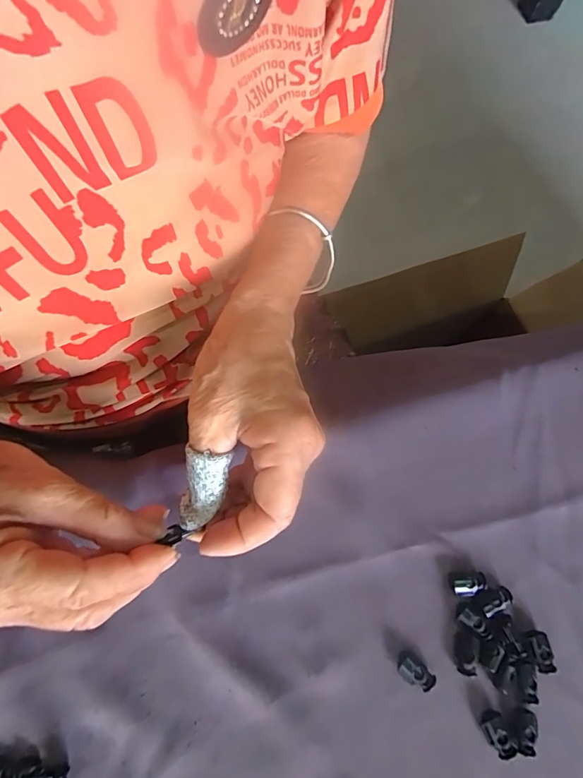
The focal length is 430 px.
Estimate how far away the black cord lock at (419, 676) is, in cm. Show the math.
Opposite edges: (401, 660), (431, 690)
True size ≈ 2.3 cm
Apparent size = √((431 − 401)² + (690 − 660)²) = 42 px
Distance from the camera = focal length × true size / apparent size = 430 × 2.3 / 42 = 23.5 cm
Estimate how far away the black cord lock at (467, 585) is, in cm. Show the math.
Opposite edges: (449, 584), (487, 584)
True size ≈ 2.3 cm
Apparent size = 487 − 449 = 38 px
Distance from the camera = focal length × true size / apparent size = 430 × 2.3 / 38 = 26.0 cm
